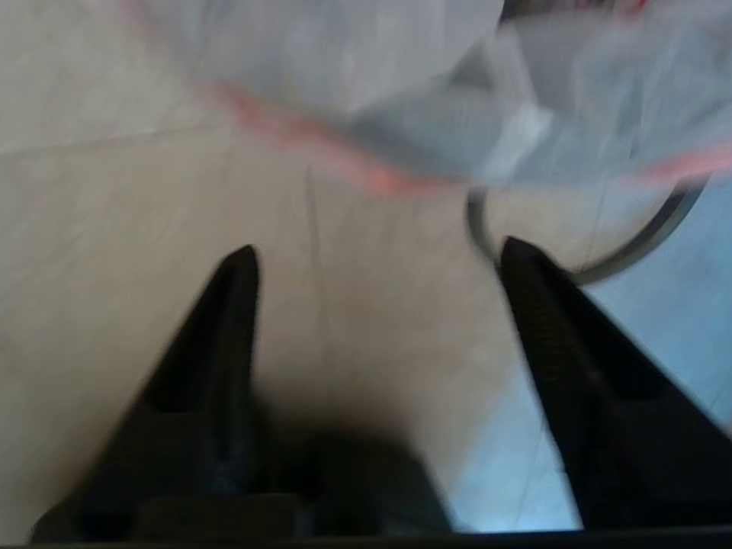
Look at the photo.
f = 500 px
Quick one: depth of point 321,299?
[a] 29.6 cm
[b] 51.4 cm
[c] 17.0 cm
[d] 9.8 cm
[b] 51.4 cm
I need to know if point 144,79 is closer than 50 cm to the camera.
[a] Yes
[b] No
[a] Yes
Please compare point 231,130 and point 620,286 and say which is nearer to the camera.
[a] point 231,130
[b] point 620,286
[a] point 231,130
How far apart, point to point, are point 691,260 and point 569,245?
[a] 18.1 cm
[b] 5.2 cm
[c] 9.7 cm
[a] 18.1 cm
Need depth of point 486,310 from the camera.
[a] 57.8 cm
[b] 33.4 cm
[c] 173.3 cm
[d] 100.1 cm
[a] 57.8 cm
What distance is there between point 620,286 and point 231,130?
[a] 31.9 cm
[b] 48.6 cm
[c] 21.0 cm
[b] 48.6 cm
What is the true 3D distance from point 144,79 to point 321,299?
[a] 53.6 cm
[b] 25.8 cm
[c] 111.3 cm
[b] 25.8 cm
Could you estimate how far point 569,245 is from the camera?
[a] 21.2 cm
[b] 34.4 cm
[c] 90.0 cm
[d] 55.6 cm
[d] 55.6 cm
